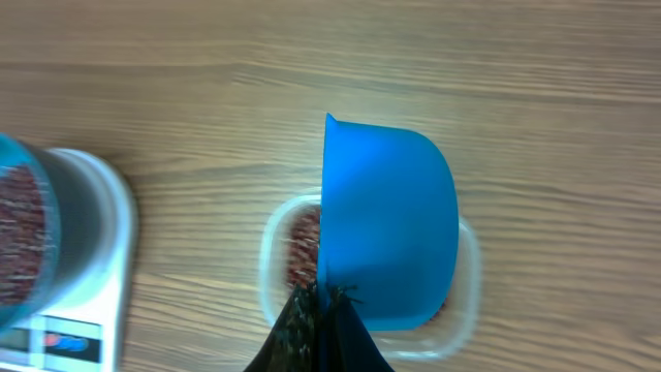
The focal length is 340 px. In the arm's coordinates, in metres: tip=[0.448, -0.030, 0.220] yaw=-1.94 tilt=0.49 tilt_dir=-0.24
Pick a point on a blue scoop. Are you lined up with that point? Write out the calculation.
Blue scoop: at (388, 195)
Where the gripper would land: (344, 235)
Offset right in the picture ≈ 0.018 m
Offset up in the picture ≈ 0.032 m
Picture right, in the arm's axes = (cos(yaw), sin(yaw)) = (cos(-1.94), sin(-1.94)) = (-0.361, -0.933)
Picture up, in the arm's axes = (-sin(yaw), cos(yaw)) = (0.933, -0.361)
Move = offset right · picture right + offset up · picture up = 0.018 · (-0.361, -0.933) + 0.032 · (0.933, -0.361) = (0.023, -0.028) m
Target = tip + move = (0.448, -0.030) + (0.023, -0.028) = (0.471, -0.058) m
Distance to move = √(0.023² + (-0.028)²) = 0.036 m
Lined up (within 0.02 m)? 0.036 ≥ 0.02, so no
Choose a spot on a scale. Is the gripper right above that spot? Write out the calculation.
Scale: at (67, 340)
Where the gripper would land: (344, 235)
Offset right in the picture ≈ -0.268 m
Offset up in the picture ≈ -0.106 m
Picture right, in the arm's axes = (cos(yaw), sin(yaw)) = (cos(-1.94), sin(-1.94)) = (-0.361, -0.933)
Picture up, in the arm's axes = (-sin(yaw), cos(yaw)) = (0.933, -0.361)
Move = offset right · picture right + offset up · picture up = -0.268 · (-0.361, -0.933) + (-0.106) · (0.933, -0.361) = (-0.002, 0.288) m
Target = tip + move = (0.448, -0.030) + (-0.002, 0.288) = (0.446, 0.258) m
Distance to move = √((-0.002)² + 0.288²) = 0.288 m
Lined up (within 0.02 m)? 0.288 ≥ 0.02, so no
